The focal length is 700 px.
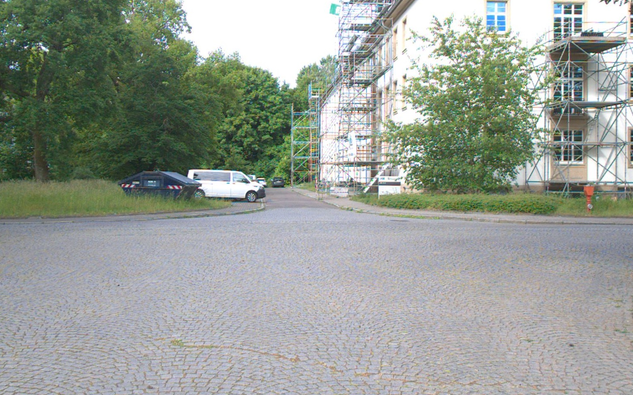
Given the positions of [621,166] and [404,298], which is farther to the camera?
[621,166]

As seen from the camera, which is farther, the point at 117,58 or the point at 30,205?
the point at 117,58

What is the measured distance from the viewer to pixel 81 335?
263 inches

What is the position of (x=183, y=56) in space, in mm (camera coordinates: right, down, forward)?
(-13472, -13603, 70381)

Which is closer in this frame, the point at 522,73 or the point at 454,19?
the point at 522,73

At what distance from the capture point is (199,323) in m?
7.30

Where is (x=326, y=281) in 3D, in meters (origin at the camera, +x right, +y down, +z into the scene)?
(0.14, 1.16, 10.33)

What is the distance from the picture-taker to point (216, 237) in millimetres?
17152

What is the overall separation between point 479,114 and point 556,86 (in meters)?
6.14

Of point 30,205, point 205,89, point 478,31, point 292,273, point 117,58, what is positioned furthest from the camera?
point 205,89

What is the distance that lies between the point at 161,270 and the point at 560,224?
54.1 feet

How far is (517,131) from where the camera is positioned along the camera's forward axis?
108 ft

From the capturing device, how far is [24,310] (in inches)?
314

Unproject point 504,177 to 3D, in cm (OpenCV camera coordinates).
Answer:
(879, -90, 3316)

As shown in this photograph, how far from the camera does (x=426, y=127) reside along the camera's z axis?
33709 millimetres

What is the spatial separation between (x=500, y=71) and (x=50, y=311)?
29830 mm

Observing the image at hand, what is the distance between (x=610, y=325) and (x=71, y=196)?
24479 millimetres

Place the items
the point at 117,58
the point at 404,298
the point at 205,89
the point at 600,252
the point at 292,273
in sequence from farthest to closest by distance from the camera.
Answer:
the point at 205,89 > the point at 117,58 > the point at 600,252 > the point at 292,273 > the point at 404,298

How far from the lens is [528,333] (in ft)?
23.3

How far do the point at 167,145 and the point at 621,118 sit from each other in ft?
120

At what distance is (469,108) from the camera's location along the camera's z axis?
34852 mm

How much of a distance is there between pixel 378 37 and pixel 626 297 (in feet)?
152

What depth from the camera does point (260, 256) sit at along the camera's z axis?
13.4 m
